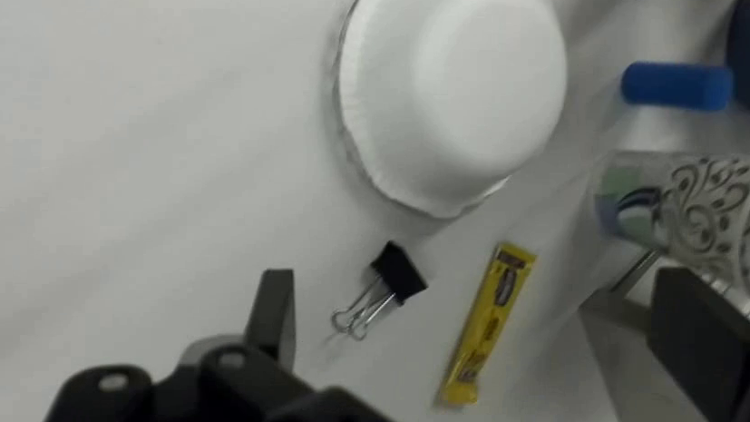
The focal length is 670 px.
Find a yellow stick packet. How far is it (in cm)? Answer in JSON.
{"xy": [482, 331], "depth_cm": 42.2}
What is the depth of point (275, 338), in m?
0.126
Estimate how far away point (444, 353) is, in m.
0.418
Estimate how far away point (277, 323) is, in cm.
12.9
